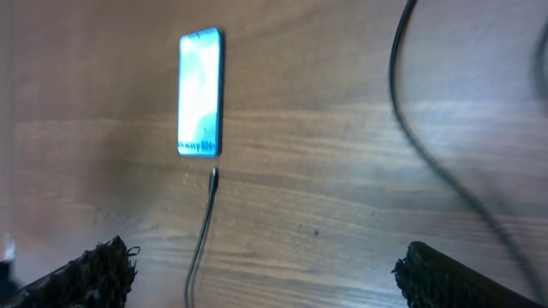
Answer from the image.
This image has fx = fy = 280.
Check whether the phone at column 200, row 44 sits less than 13 centimeters away from the jaw tips. (yes/no)
No
